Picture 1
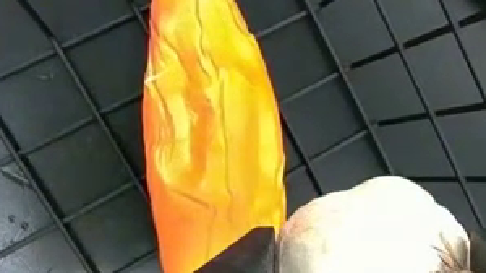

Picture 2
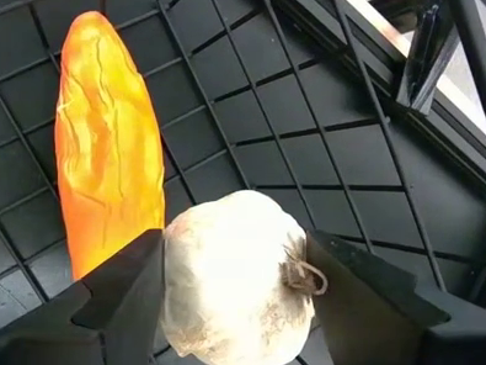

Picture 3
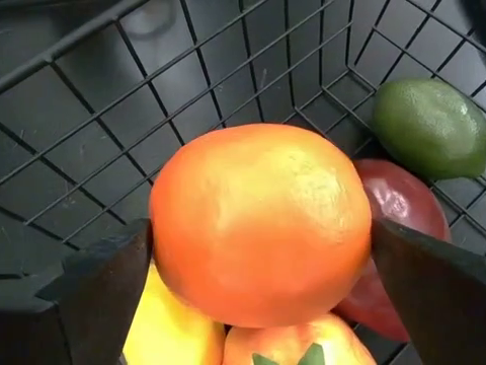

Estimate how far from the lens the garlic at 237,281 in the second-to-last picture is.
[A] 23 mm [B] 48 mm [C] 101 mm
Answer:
C
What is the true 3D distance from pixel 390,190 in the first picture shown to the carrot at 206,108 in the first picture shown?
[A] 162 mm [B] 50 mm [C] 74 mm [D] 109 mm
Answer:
C
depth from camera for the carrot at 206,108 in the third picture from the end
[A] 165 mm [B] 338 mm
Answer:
A
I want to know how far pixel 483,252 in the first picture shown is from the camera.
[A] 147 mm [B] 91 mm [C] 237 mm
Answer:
B
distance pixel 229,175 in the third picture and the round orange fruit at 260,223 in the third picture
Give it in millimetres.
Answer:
15 mm.
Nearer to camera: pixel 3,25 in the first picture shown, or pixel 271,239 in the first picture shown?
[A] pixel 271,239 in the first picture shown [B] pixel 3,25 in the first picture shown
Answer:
A
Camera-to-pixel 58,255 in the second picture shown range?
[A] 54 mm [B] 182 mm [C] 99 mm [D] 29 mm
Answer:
B
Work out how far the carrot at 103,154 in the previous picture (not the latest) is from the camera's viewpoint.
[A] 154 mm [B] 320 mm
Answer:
A
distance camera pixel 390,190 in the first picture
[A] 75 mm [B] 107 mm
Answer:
B
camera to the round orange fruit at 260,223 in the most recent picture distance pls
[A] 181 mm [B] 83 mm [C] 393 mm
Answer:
B
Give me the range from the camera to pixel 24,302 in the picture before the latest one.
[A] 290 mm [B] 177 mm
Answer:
B
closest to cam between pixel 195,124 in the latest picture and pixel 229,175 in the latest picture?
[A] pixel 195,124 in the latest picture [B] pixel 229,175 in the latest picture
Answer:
B
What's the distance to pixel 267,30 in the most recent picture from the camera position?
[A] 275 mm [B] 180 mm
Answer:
A
